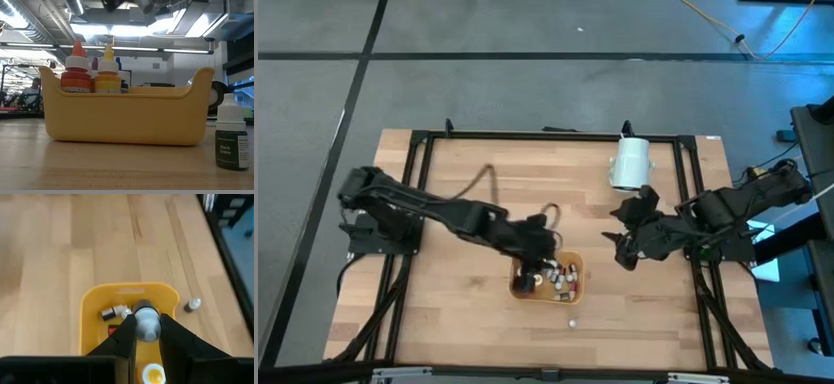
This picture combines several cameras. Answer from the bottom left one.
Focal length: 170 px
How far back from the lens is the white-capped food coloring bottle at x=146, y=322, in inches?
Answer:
Around 3.7 in.
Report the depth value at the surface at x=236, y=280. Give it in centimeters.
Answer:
Around 35.8 cm.
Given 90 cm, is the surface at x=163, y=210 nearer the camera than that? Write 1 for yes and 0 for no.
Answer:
1
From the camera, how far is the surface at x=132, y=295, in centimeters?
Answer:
Approximately 28.9 cm.
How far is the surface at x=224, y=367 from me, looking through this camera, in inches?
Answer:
Roughly 1.5 in.
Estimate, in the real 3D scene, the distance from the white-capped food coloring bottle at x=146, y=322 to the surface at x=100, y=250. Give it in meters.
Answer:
They're about 0.306 m apart.
